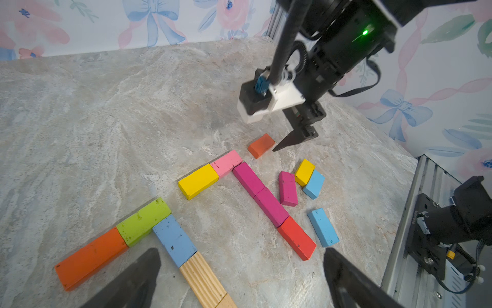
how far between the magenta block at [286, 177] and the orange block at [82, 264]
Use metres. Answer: 0.311
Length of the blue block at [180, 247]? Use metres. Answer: 0.060
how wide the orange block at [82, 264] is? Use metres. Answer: 0.031
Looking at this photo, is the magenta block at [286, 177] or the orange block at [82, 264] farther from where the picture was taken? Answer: magenta block
